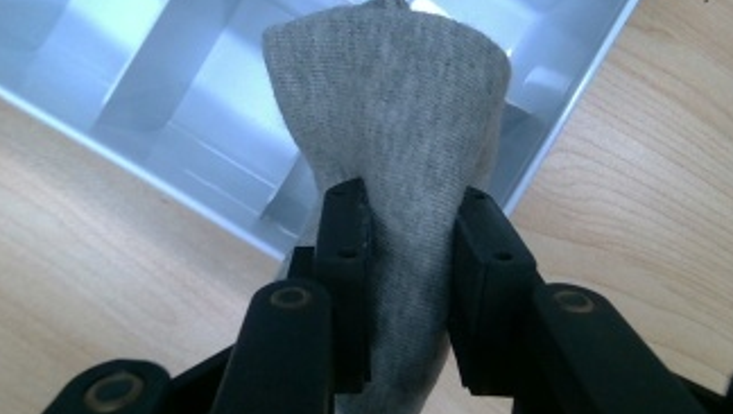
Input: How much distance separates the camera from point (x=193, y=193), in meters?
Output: approx. 0.142 meters
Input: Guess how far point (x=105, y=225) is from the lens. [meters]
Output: approx. 0.212 meters
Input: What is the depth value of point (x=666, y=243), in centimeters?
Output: approx. 22.6 centimeters
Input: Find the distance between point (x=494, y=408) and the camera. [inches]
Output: approx. 8.8 inches
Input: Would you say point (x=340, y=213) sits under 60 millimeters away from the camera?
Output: no
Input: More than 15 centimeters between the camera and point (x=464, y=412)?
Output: yes
